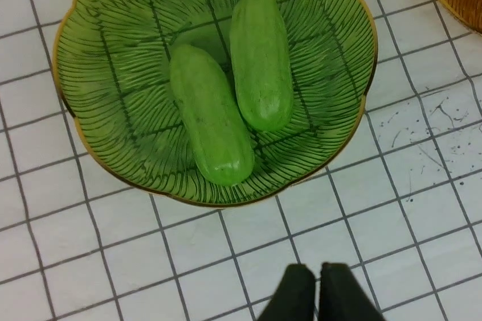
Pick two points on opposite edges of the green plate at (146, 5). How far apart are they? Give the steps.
True size ≈ 23.9 cm
Opposite edges: (57, 84), (369, 84)
Size in pixels = 369 − 57 = 312 px
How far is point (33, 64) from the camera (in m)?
0.433
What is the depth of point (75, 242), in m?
0.407
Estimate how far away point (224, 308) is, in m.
0.403
